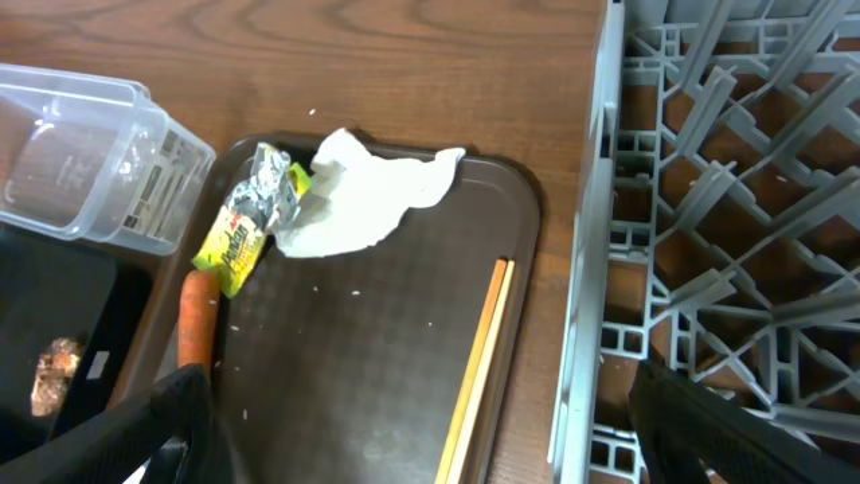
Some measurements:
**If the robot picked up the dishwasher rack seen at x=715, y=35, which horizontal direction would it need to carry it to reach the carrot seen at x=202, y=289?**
left

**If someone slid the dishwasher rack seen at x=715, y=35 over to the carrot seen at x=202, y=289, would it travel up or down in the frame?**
down

